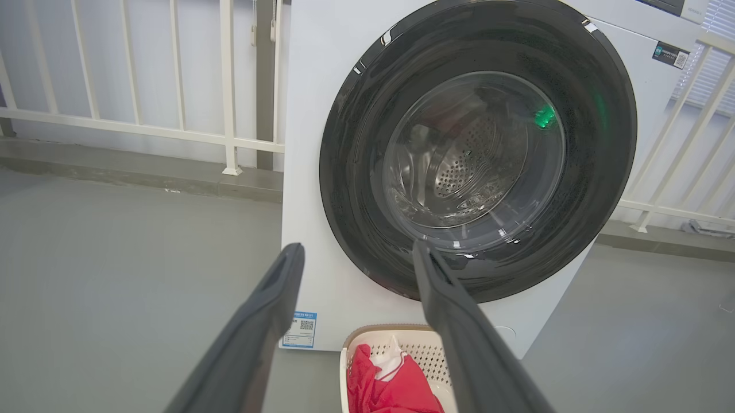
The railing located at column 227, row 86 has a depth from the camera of 928 millimeters.
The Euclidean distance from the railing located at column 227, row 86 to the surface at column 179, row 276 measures 606 millimeters.
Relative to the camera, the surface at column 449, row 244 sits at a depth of 505 millimeters.
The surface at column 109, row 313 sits 600 millimeters from the camera.
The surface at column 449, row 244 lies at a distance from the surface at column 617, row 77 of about 333 millimeters.
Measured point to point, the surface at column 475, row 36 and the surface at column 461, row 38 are 17 millimeters apart.
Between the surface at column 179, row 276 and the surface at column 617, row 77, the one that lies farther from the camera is the surface at column 179, row 276.
